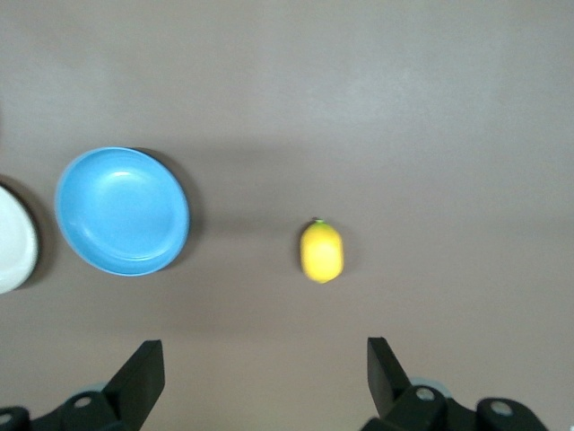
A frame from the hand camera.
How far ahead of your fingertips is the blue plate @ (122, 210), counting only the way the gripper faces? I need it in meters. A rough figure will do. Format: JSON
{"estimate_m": 0.37}
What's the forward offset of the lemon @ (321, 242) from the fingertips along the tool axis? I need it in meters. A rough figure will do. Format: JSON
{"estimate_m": 0.31}
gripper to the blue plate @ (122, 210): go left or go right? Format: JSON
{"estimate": "left"}
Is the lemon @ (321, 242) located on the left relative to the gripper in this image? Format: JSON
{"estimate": false}
